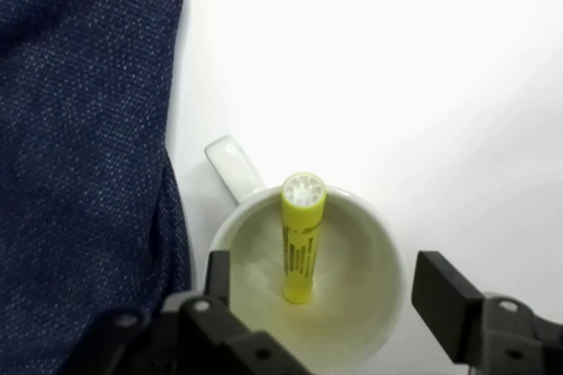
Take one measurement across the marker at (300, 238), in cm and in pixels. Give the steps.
Actual span ≈ 1.6 cm
Edge pixels: (282, 236), (318, 240)
Apparent span = √((318 - 282)² + (240 - 236)²) = 36 px
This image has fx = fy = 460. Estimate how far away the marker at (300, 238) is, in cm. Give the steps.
Depth = focal length × actual span / apparent span = 460 × 1.6 / 36 = 20.4 cm
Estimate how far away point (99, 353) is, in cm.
10.1
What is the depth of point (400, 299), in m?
0.212
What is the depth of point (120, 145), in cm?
25.3
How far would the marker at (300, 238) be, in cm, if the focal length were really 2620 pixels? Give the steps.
Depth = focal length × actual span / apparent span = 2620 × 1.6 / 36 = 116.4 cm
